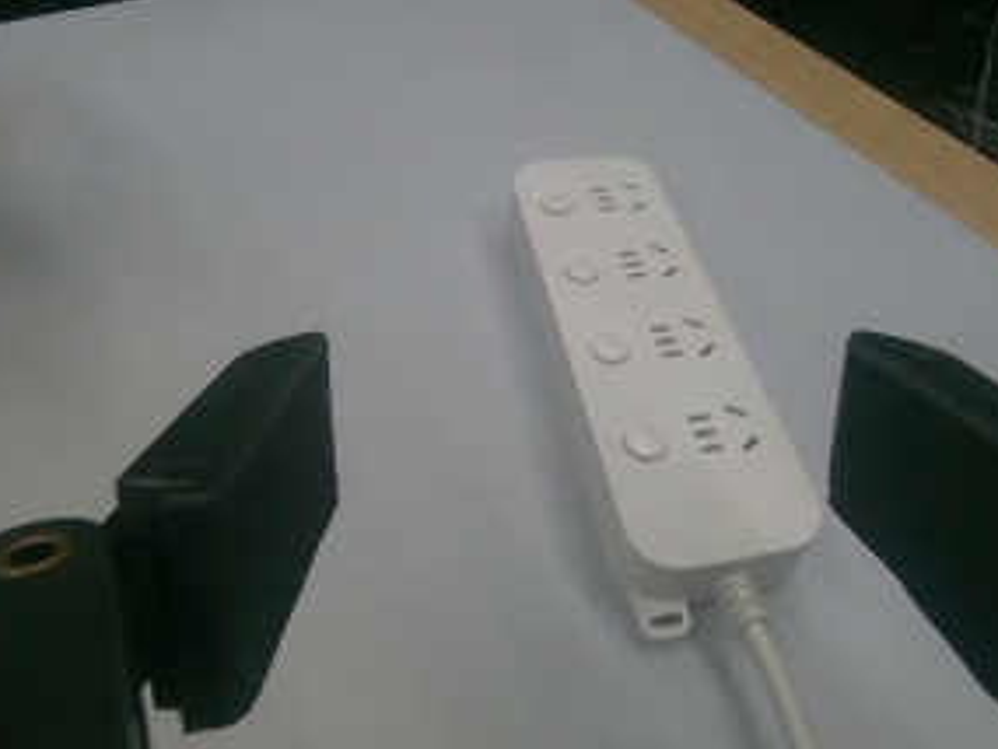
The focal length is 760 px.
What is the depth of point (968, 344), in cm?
33.8
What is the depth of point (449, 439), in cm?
29.2
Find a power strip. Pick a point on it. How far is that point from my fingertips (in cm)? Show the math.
Where the fingertips would meet: at (559, 376), depth ~ 11.2 cm
Power strip: at (705, 502), depth ~ 24.4 cm
Ahead = object depth - fingertip depth = 24.4 - 11.2 = 13.2 cm
Right of the fingertips ~ 5.7 cm
Down from the fingertips ~ 4.8 cm
Straight-line distance = sqrt(ahead**2 + right**2 + down**2) = sqrt(13.2**2 + 5.7**2 + 4.8**2) = 15.2 cm
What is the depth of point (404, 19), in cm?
50.3
